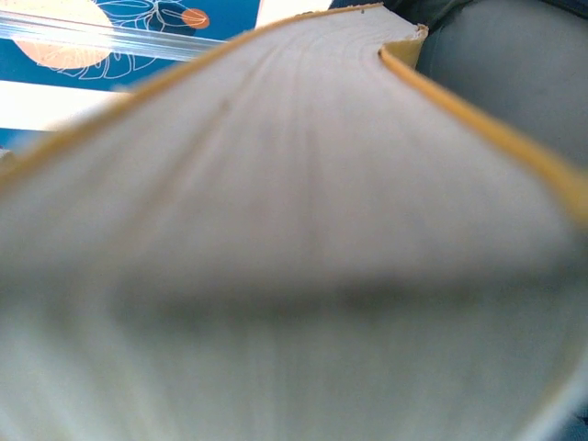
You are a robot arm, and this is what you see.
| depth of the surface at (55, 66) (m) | 0.78 |
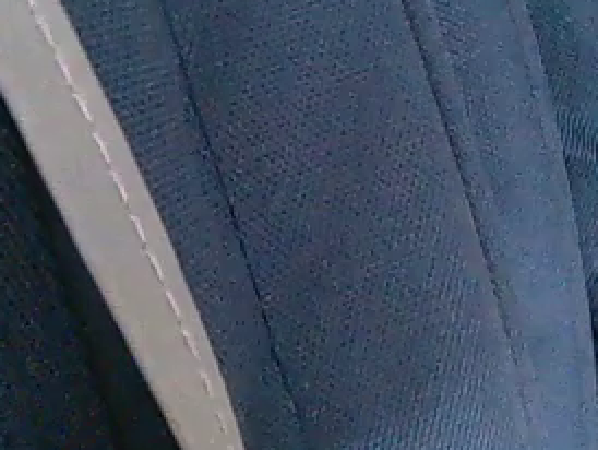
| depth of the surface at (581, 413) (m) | 0.12 |
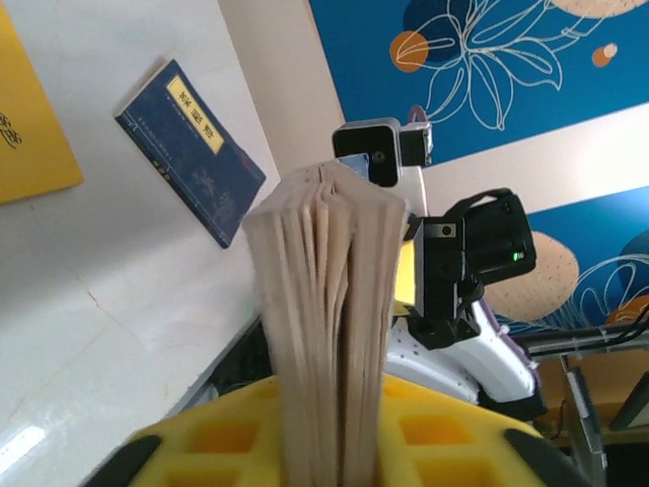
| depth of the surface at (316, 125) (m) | 0.71 |
